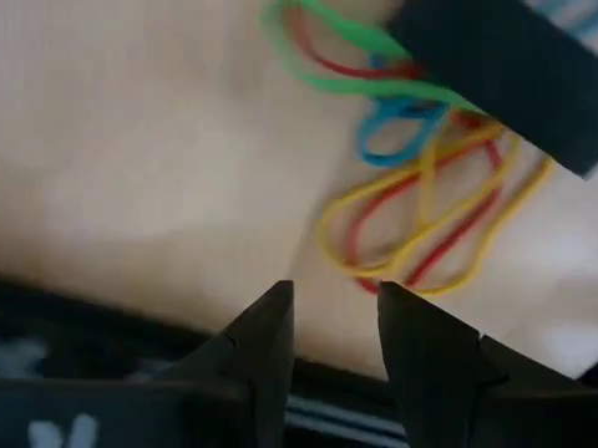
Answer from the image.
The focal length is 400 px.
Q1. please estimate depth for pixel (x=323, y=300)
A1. approximately 6 inches

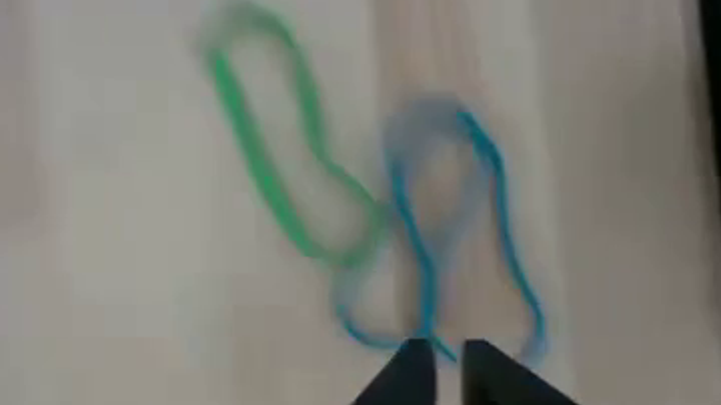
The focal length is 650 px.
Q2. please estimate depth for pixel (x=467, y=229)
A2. approximately 7 inches

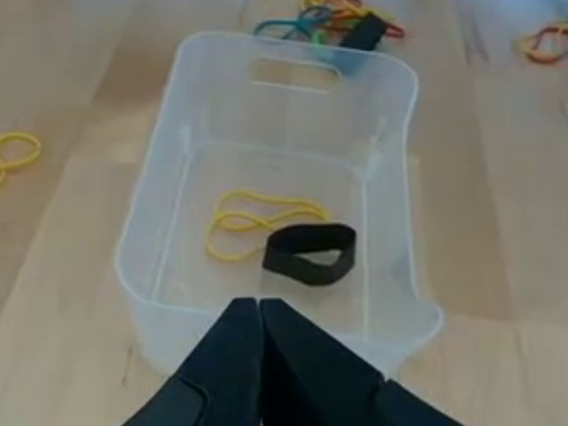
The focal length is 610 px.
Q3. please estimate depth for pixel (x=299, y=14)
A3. approximately 22 inches

